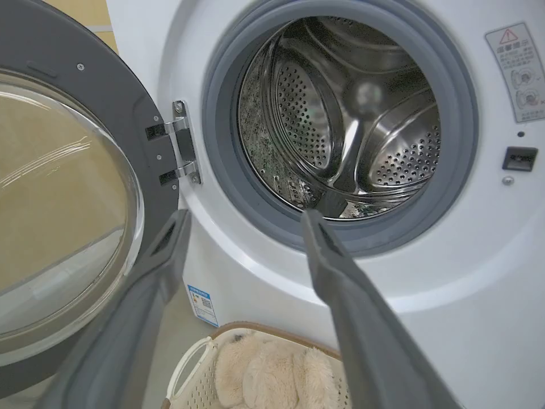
Q1. Tell me how far it is between the spot at <240, 155> and the spot at <86, 61>. I need it in cm.
A1. 25.7

Q2. distance from the spot at <206, 385> to the spot at <23, 90> in cm?
A2. 51.3

Q3. For this image, determine the depth of the spot at <240, 155>. I need it in cm.
A3. 47.9

Q4. how far past the spot at <206, 385> is the spot at <406, 142>, depth-wise
I need it in cm.
A4. 17.1

Q5. How far from the camera would you say the spot at <86, 61> is in cm?
A5. 30.1

Q6. Find the distance between the spot at <290, 82> and the camera. I need it in cm.
A6. 69.9

Q7. Is the camera more than 70 cm away from the spot at <493, 351>?
A7. Nope.

